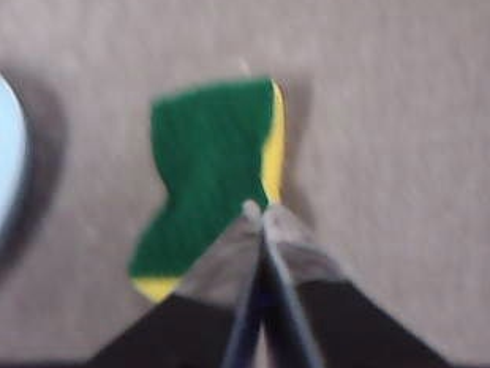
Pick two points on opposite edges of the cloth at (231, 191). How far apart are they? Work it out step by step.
Physical size ≈ 5.6 cm
Endpoints: (163, 182), (280, 199)
Size in pixels = sqrt((280 - 163)^2 + (199 - 182)^2) = 118 px
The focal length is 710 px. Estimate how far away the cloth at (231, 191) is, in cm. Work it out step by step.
Distance = focal length * physical size / size in pixels = 710 * 5.6 / 118 = 33.7 cm
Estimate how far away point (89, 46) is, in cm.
45.8
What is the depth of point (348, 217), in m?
0.322
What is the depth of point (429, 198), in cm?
31.1
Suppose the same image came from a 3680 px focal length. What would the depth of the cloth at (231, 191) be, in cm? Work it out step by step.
Distance = focal length * physical size / size in pixels = 3680 * 5.6 / 118 = 174.6 cm
